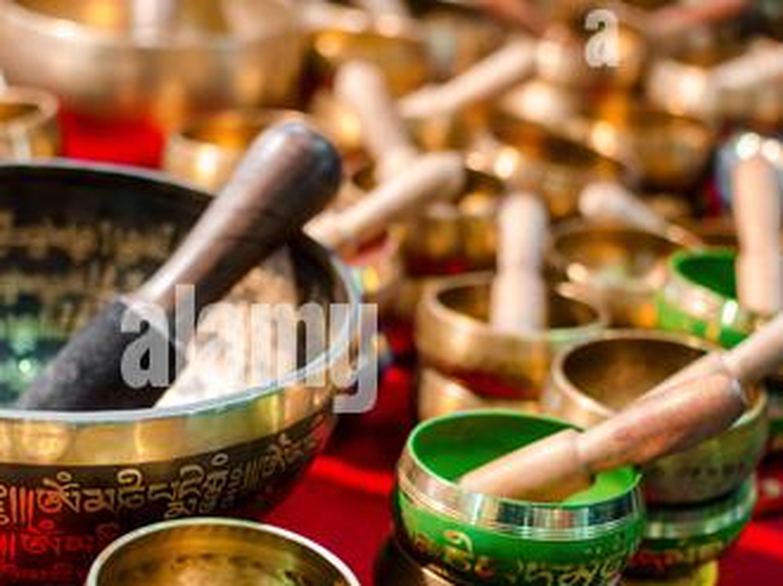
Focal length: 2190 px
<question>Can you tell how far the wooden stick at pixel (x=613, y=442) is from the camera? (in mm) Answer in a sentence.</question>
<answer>Looking through the camera, the wooden stick at pixel (x=613, y=442) is about 765 millimeters away.</answer>
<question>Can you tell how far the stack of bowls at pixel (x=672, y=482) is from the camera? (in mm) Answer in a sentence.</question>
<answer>Looking through the camera, the stack of bowls at pixel (x=672, y=482) is about 840 millimeters away.</answer>
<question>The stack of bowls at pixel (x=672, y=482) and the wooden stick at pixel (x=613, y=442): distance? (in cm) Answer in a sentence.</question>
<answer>The actual distance between the stack of bowls at pixel (x=672, y=482) and the wooden stick at pixel (x=613, y=442) is close to 8.5 centimeters.</answer>
